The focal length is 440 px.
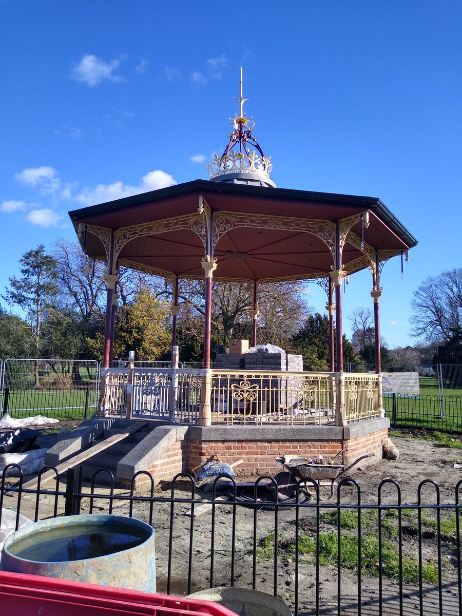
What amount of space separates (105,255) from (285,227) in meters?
5.54

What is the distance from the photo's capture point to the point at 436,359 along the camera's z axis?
139 ft

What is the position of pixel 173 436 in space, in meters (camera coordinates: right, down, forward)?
(-0.99, 2.23, 7.62)

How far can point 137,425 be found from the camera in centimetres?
838

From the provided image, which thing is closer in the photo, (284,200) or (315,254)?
(284,200)

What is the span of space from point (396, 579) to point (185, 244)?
902 centimetres

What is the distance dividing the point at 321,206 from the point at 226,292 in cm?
1772

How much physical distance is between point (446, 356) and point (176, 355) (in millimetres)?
37779

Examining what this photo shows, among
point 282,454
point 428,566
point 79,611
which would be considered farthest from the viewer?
point 282,454

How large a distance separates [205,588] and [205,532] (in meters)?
1.35

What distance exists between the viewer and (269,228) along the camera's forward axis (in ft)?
30.8

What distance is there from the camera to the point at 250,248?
11.9 meters

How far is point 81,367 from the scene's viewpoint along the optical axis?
1939 centimetres

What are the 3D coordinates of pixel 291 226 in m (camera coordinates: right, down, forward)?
(1.28, -1.73, 9.26)

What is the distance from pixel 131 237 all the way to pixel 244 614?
8.28 meters

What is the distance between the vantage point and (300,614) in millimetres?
3367

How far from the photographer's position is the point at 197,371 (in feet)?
27.2

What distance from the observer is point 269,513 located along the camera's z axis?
611cm

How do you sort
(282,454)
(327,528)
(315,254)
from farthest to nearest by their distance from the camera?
(315,254) → (282,454) → (327,528)

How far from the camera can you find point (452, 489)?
7277mm

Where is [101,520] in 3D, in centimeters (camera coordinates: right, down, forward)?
(-82, 136, 280)

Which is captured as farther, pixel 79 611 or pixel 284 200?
pixel 284 200

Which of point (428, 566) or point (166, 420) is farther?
point (166, 420)
